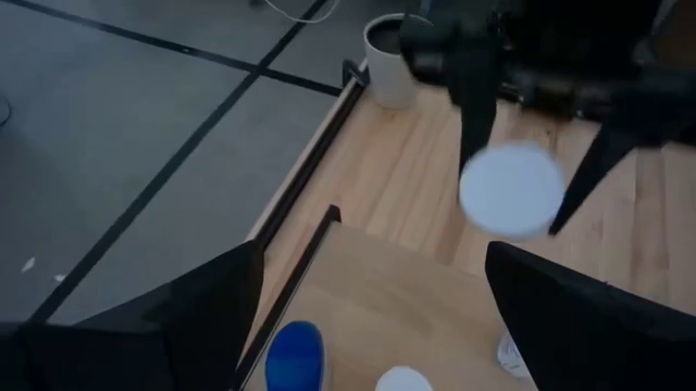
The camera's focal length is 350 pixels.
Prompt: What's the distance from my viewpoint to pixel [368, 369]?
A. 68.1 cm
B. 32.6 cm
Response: B. 32.6 cm

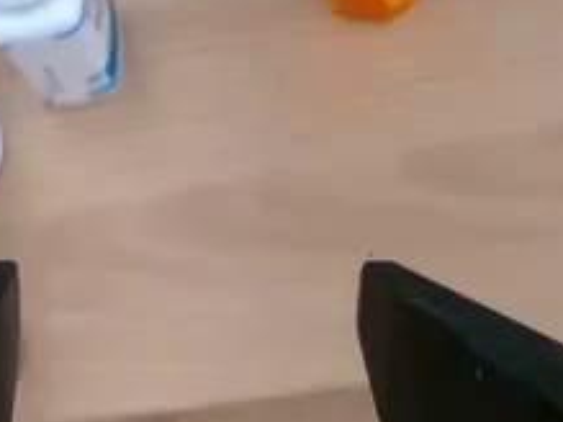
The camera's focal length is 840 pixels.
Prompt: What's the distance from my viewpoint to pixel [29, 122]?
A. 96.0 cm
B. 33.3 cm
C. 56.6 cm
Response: B. 33.3 cm

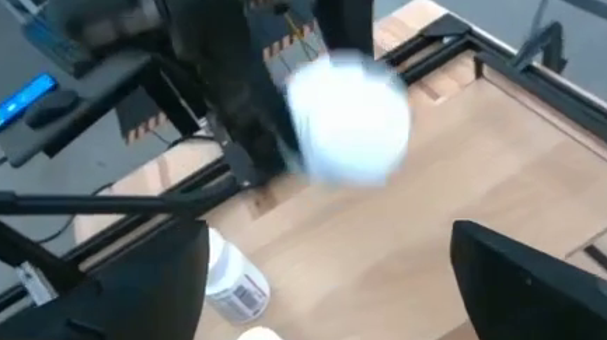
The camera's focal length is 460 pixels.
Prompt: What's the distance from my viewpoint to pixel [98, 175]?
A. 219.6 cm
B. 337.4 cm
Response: A. 219.6 cm

